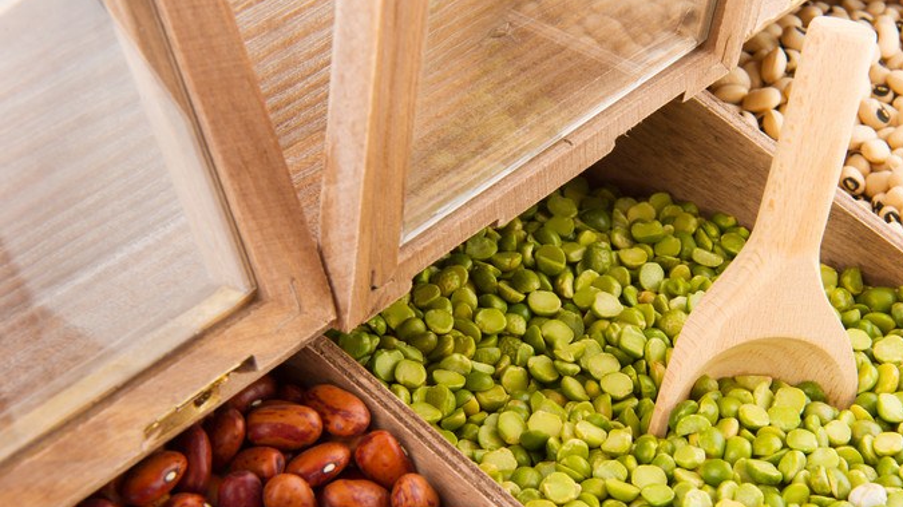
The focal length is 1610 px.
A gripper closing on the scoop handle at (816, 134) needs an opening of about 13 millimetres.
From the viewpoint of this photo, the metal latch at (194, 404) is 280 millimetres away.
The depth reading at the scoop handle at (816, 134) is 321 millimetres.
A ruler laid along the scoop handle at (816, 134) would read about 48 millimetres.
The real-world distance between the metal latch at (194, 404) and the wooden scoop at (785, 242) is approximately 130 millimetres.
